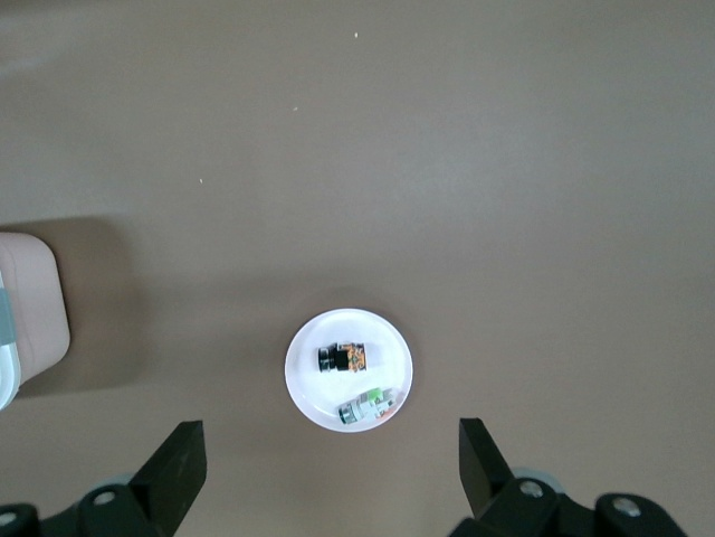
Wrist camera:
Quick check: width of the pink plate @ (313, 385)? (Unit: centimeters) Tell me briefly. The width of the pink plate @ (313, 385) is 18.5 centimeters.
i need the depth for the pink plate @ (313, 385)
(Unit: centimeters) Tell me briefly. The camera sees the pink plate @ (313, 385) at a depth of 64.0 centimeters.
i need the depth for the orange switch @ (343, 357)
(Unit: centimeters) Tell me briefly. From where the picture was taken, the orange switch @ (343, 357) is about 60.8 centimeters away.
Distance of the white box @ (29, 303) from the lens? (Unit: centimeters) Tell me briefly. Seen from the camera, the white box @ (29, 303) lies at a depth of 54.6 centimeters.
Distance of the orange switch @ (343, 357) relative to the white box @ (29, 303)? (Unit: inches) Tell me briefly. The distance from the white box @ (29, 303) to the orange switch @ (343, 357) is 16.2 inches.
